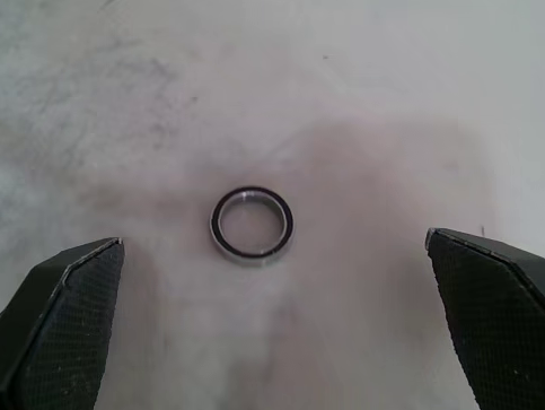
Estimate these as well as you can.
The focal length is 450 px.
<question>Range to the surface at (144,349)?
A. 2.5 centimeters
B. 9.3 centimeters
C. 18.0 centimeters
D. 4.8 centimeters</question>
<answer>B. 9.3 centimeters</answer>
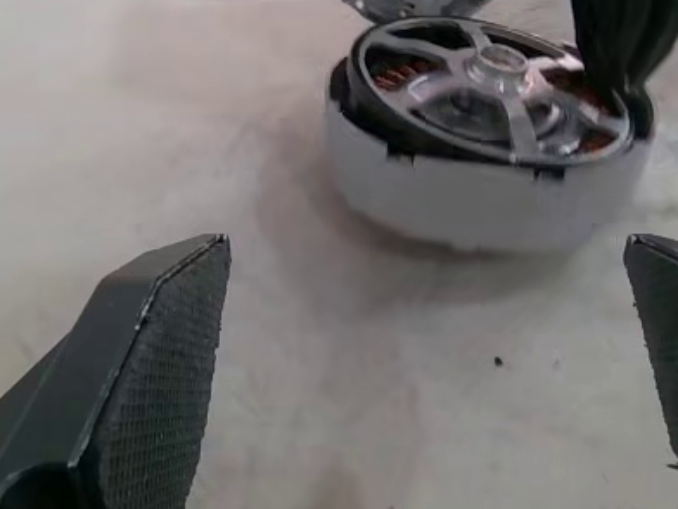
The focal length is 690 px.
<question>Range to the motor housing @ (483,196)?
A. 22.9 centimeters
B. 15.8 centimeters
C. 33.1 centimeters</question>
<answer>B. 15.8 centimeters</answer>
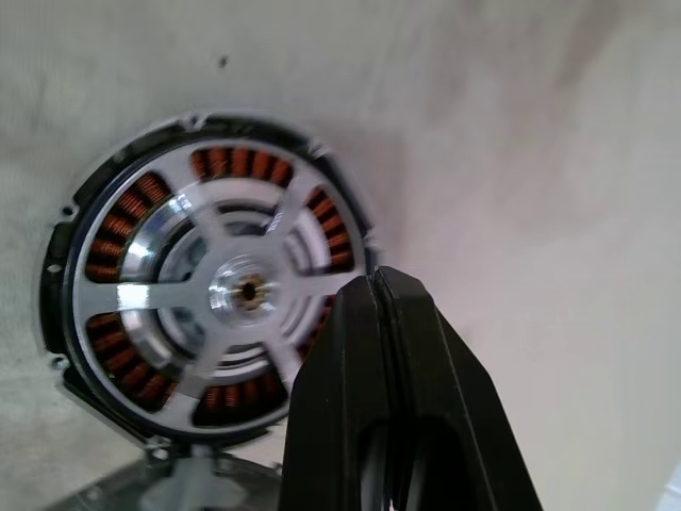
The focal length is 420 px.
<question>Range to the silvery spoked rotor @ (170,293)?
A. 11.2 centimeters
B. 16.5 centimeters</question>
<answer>A. 11.2 centimeters</answer>
